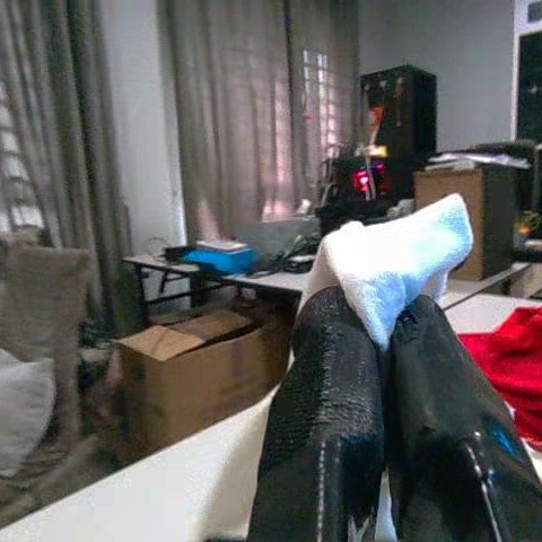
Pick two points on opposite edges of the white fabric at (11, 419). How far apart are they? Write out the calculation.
True size ≈ 26.5 cm
Endpoints: (11, 356), (11, 474)
Size in the image = 474 − 356 = 118 px
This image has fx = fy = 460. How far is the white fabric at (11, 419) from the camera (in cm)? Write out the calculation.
Depth = focal length × true size / size in the image = 460 × 26.5 / 118 = 103.3 cm
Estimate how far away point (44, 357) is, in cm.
105.0
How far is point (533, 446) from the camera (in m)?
0.474
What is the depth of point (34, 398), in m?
0.979
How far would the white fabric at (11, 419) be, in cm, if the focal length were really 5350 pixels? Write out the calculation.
Depth = focal length × true size / size in the image = 5350 × 26.5 / 118 = 1201.5 cm
